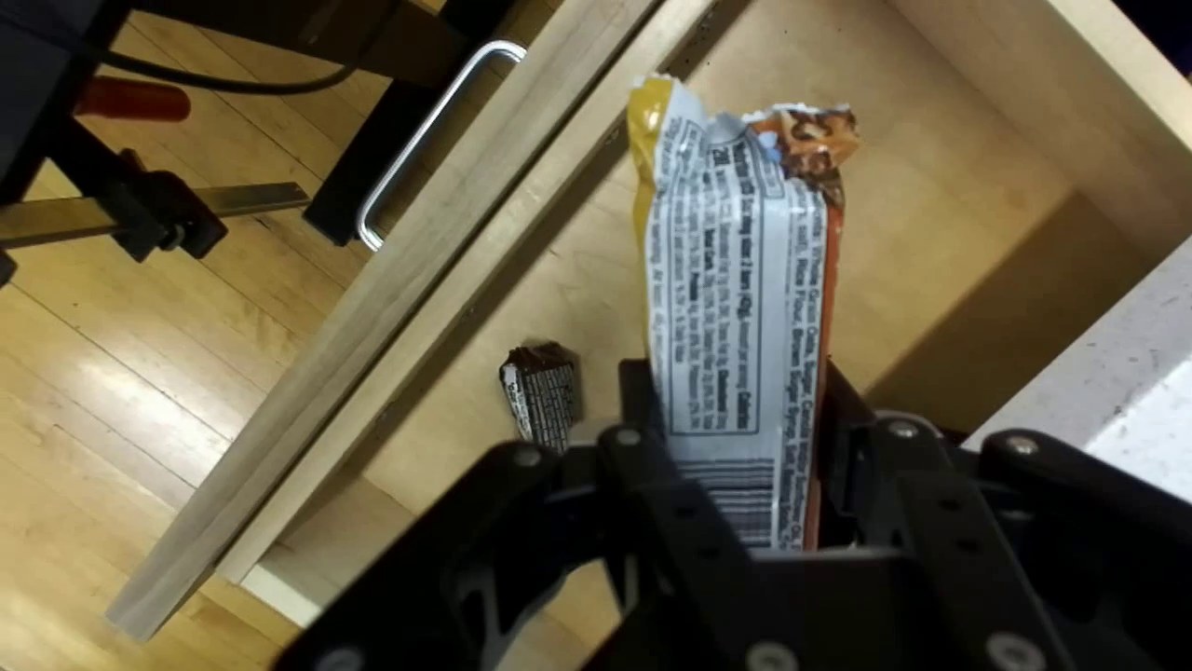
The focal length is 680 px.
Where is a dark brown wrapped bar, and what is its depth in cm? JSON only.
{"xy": [545, 402], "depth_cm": 33.6}
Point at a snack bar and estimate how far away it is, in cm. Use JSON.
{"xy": [726, 260], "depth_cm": 13.5}
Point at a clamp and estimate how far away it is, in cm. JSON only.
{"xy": [177, 215], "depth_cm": 32.0}
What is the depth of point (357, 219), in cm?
93.6
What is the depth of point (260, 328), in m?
1.093
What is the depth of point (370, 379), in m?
0.252
